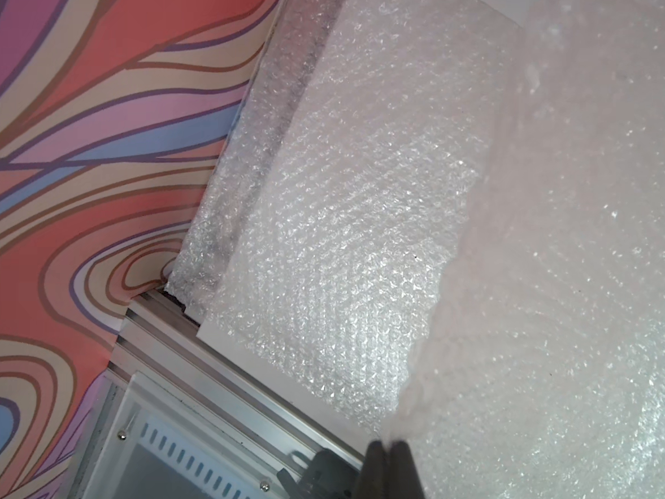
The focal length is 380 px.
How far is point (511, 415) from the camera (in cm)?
29.4
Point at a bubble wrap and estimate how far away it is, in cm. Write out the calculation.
Position in the image: (326, 296)
Edges: (282, 143), (462, 222)
Apparent size = √((462 - 282)² + (222 - 143)²) = 197 px
Physical size ≈ 14.7 cm
Distance from the camera = focal length × physical size / apparent size = 380 × 14.7 / 197 = 28.4 cm
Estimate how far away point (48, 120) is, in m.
0.20
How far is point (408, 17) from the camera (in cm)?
25.7
